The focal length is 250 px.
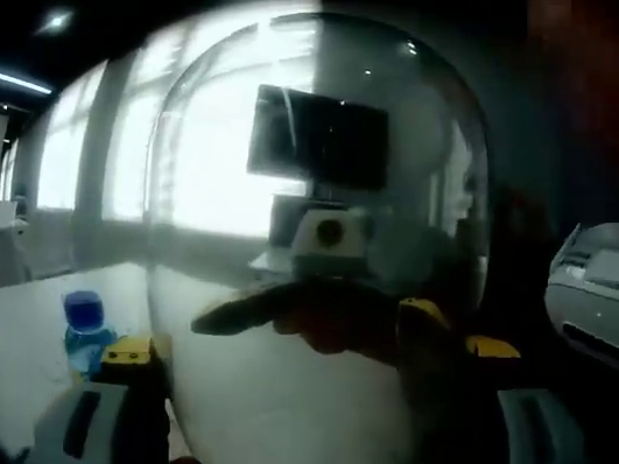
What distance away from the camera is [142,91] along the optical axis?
153.6 centimetres

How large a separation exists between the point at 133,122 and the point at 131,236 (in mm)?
959

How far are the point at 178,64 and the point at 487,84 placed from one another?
230.0 cm

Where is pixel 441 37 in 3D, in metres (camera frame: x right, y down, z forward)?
(0.885, -1.313, 1.098)

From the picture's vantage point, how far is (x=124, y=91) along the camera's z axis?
1569 mm

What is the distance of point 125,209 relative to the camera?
5.167 ft

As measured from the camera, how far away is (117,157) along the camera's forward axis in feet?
5.17

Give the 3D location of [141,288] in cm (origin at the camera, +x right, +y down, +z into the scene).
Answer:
(-63.2, 21.2, 75.7)

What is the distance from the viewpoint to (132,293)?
692 millimetres

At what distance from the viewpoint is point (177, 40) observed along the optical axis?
4.862 feet

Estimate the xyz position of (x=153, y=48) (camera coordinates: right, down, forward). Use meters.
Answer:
(-1.522, -1.776, 1.522)

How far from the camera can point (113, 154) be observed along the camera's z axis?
158.2 centimetres

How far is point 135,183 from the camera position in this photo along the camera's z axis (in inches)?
61.29

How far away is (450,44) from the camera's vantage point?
1.09 metres
